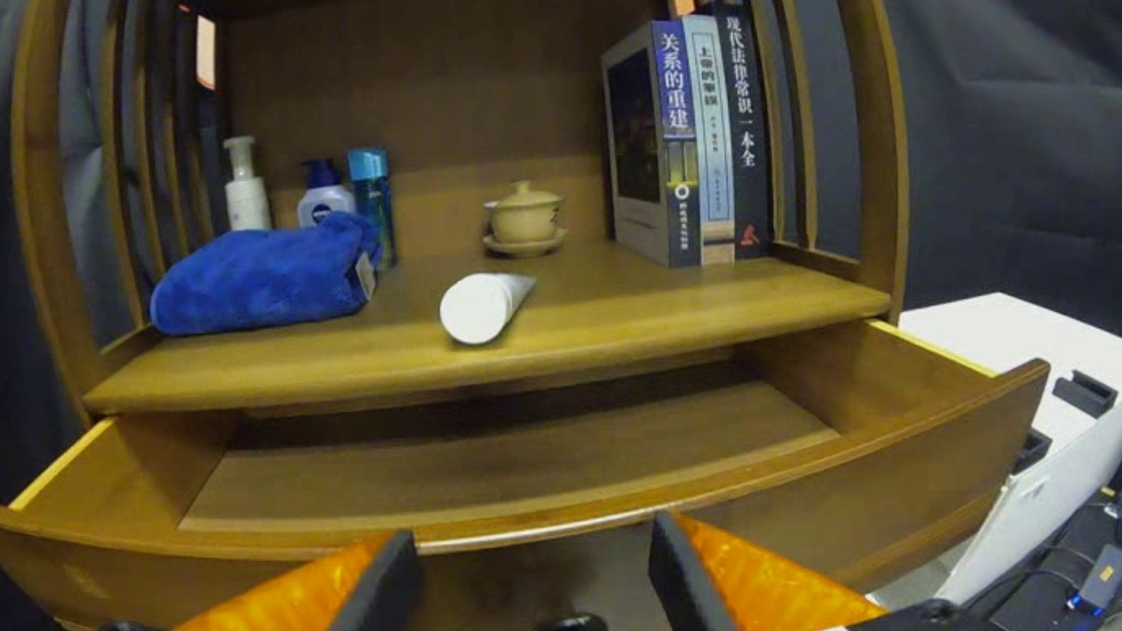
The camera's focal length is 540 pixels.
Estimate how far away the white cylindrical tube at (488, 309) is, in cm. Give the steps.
Real size ≈ 4.5 cm
Edges: (439, 309), (519, 309)
Size in pixels = 519 − 439 = 80 px
Distance from the camera = focal length × real size ÷ size in pixels = 540 × 4.5 ÷ 80 = 30.4 cm
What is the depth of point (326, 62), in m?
0.554
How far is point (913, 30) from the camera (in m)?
1.016
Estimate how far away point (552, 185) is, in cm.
65.8
